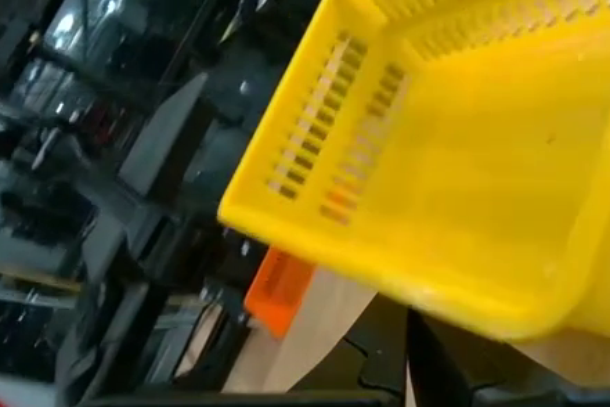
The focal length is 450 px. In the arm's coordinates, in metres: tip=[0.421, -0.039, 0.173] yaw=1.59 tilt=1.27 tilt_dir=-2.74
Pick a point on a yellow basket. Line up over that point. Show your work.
Yellow basket: pixel (477, 165)
Where the gripper would land: (500, 344)
Offset right in the picture ≈ 0.007 m, after correcting for the viewing angle (in raw pixels, the point is left of the landing spot)
Offset up in the picture ≈ 0.069 m
Picture right, in the arm's axes = (cos(yaw), sin(yaw)) = (cos(1.59), sin(1.59)) = (-0.019, 1.000)
Picture up, in the arm's axes = (-sin(yaw), cos(yaw)) = (-1.000, -0.019)
Move = offset right × picture right + offset up × picture up = 0.007 × (-0.019, 1.000) + 0.069 × (-1.000, -0.019) = (-0.069, 0.006) m
New position = tip + move = (0.421, -0.039) + (-0.069, 0.006) = (0.352, -0.033) m
Length of the move = √((-0.069)² + 0.006²) = 0.069 m
Lined up already (within 0.02 m)? 0.069 ≥ 0.02, so no
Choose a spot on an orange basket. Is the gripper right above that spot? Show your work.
Orange basket: pixel (278, 288)
Where the gripper would land: (500, 344)
Offset right in the picture ≈ -0.323 m
Offset up in the picture ≈ 0.220 m
Picture right, in the arm's axes = (cos(yaw), sin(yaw)) = (cos(1.59), sin(1.59)) = (-0.019, 1.000)
Picture up, in the arm's axes = (-sin(yaw), cos(yaw)) = (-1.000, -0.019)
Move = offset right × picture right + offset up × picture up = -0.323 × (-0.019, 1.000) + 0.220 × (-1.000, -0.019) = (-0.214, -0.327) m
New position = tip + move = (0.421, -0.039) + (-0.214, -0.327) = (0.207, -0.366) m
Length of the move = √((-0.214)² + (-0.327)²) = 0.391 m
Lined up (within 0.02 m)? 0.391 ≥ 0.02, so no
